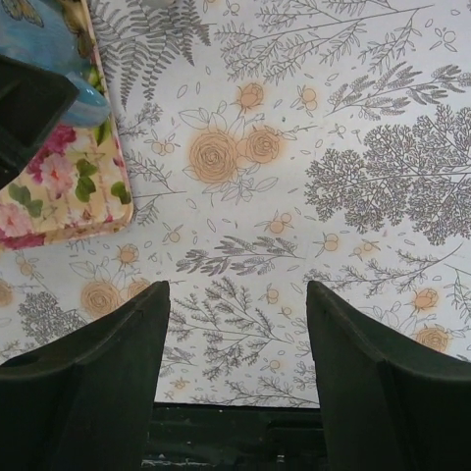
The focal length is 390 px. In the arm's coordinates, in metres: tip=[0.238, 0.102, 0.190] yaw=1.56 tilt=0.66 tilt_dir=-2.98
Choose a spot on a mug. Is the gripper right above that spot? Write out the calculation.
Mug: pixel (40, 33)
Spot straight below the gripper: (269, 216)
Error right in the image ≈ -0.140 m
Error up in the image ≈ 0.125 m
Image right, in the arm's axes = (cos(yaw), sin(yaw)) = (cos(1.56), sin(1.56)) = (0.011, 1.000)
Image up, in the arm's axes = (-sin(yaw), cos(yaw)) = (-1.000, 0.011)
Move = error right × image right + error up × image up = -0.140 × (0.011, 1.000) + 0.125 × (-1.000, 0.011) = (-0.127, -0.139) m
Target = tip + move = (0.238, 0.102) + (-0.127, -0.139) = (0.111, -0.037) m
Length of the move = √((-0.127)² + (-0.139)²) = 0.188 m
Lined up (within 0.02 m)? 0.188 ≥ 0.02, so no
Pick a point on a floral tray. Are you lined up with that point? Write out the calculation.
Floral tray: pixel (71, 195)
Spot straight below the gripper: (269, 216)
Error right in the image ≈ -0.174 m
Error up in the image ≈ 0.016 m
Image right, in the arm's axes = (cos(yaw), sin(yaw)) = (cos(1.56), sin(1.56)) = (0.011, 1.000)
Image up, in the arm's axes = (-sin(yaw), cos(yaw)) = (-1.000, 0.011)
Move = error right × image right + error up × image up = -0.174 × (0.011, 1.000) + 0.016 × (-1.000, 0.011) = (-0.018, -0.174) m
Target = tip + move = (0.238, 0.102) + (-0.018, -0.174) = (0.220, -0.072) m
Length of the move = √((-0.018)² + (-0.174)²) = 0.175 m
Lined up (within 0.02 m)? 0.175 ≥ 0.02, so no
